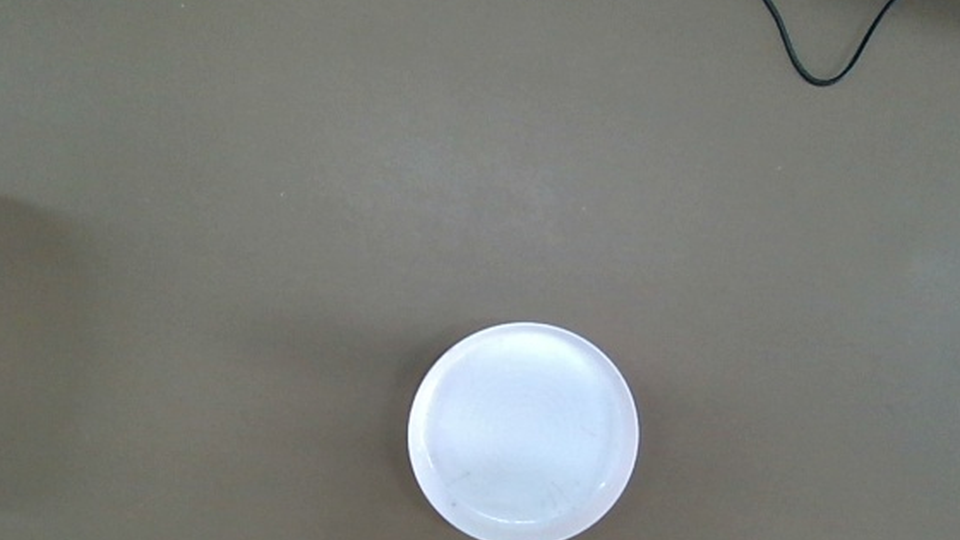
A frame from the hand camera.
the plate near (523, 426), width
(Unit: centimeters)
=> Roughly 18.4cm
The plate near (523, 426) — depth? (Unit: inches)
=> Roughly 21.4in
